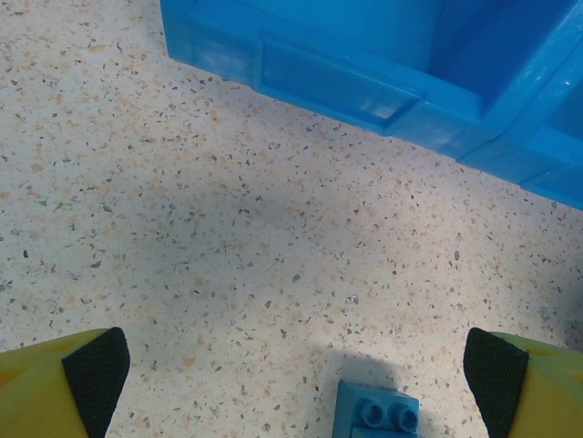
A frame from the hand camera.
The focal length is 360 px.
**Estimate depth: the blue brick at <378, 415>.
Options: 1.481m | 0.320m | 0.149m | 0.688m**
0.149m

**Let me know the depth of the surface at <170, 197>.
Options: 0.083m | 0.171m | 0.352m | 0.725m**
0.171m

**What's the depth of the surface at <226, 333> in this frame?
Options: 0.230m | 0.163m**
0.163m

